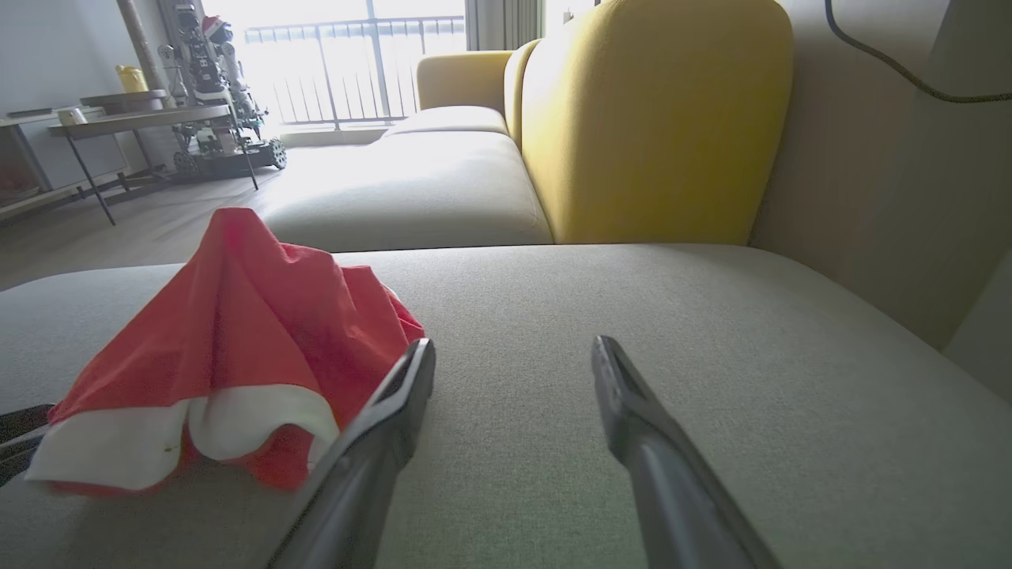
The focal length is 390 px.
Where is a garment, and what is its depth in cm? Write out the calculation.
Pixel: (230, 348)
Opposite edges: (139, 490), (331, 256)
Apparent size = sqrt((331 - 139)**2 + (490 - 256)**2) = 303 px
Real size ~ 14.6 cm
Depth = focal length * real size / apparent size = 390 * 14.6 / 303 = 18.8 cm
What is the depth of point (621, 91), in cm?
52.9
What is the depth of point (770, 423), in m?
0.239
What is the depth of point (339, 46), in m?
3.363
